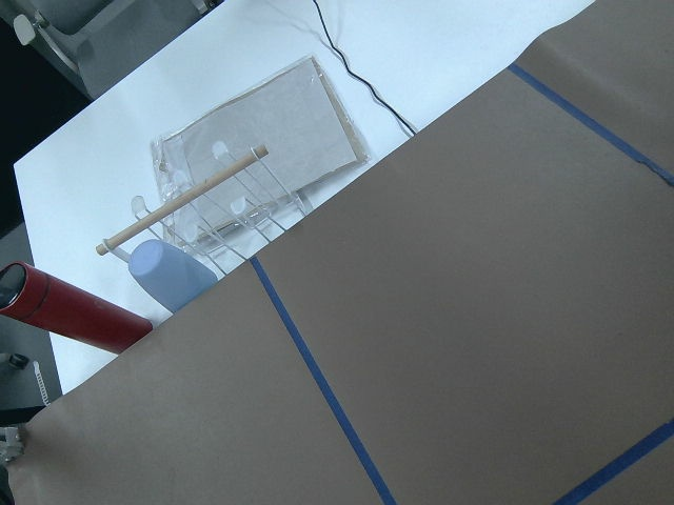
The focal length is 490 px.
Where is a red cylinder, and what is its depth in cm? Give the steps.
Location: (36, 299)
Edge pixels: (64, 335), (80, 289)
Apparent span = √((80 - 64)² + (335 - 289)²) = 49 px
True span ≈ 5.9 cm
Depth = focal length × true span / apparent span = 490 × 5.9 / 49 = 59.0 cm
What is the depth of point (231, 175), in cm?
63.6
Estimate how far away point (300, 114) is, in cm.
83.8
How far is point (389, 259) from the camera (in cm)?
55.5
